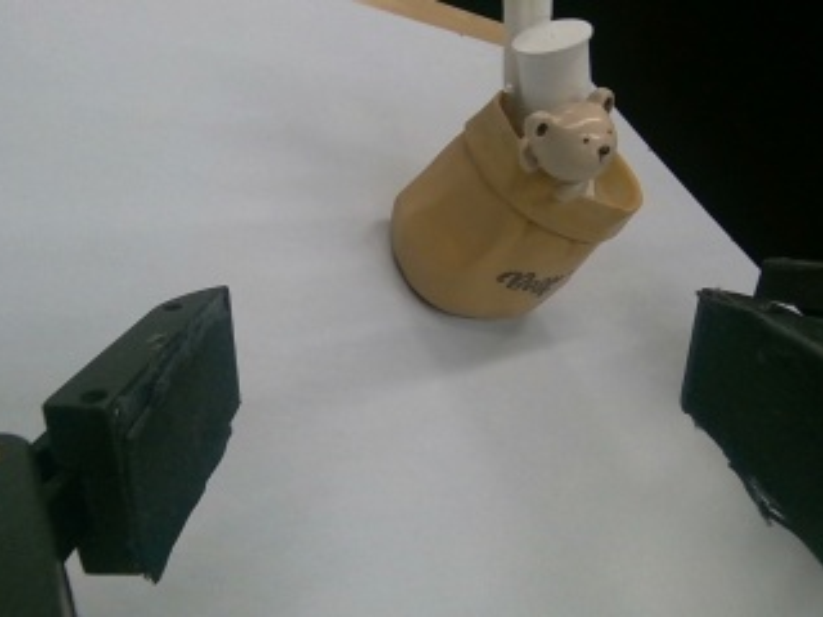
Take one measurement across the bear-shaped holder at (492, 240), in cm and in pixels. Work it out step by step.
Physical size ≈ 7.5 cm
Edge pixels: (444, 150), (569, 276)
Apparent size = √((569 − 444)² + (276 − 150)²) = 177 px
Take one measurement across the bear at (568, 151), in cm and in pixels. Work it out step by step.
Physical size ≈ 3.2 cm
Edge pixels: (568, 104), (568, 199)
Apparent size = 199 − 104 = 95 px
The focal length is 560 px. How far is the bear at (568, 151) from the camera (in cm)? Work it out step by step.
Distance from the camera = focal length × physical size ÷ apparent size = 560 × 3.2 ÷ 95 = 18.9 cm
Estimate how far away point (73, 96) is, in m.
0.21
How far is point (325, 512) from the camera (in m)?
0.16
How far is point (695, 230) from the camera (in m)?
0.49
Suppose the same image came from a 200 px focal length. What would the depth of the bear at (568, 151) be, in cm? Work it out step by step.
Distance from the camera = focal length × physical size ÷ apparent size = 200 × 3.2 ÷ 95 = 6.7 cm
